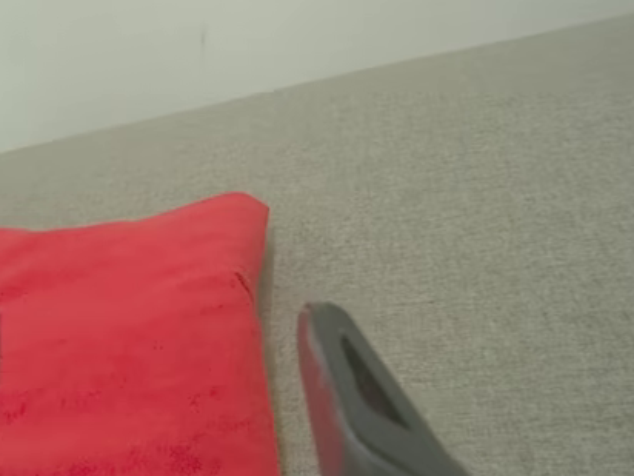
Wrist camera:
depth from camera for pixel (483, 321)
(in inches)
9.8in.

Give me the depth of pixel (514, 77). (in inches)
16.0in.

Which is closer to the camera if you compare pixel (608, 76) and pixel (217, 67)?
Pixel (608, 76).

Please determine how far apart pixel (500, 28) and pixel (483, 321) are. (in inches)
16.6in.

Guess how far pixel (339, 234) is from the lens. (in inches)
11.8in.

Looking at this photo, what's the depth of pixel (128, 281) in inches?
9.4in.

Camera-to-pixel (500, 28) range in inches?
24.4in.

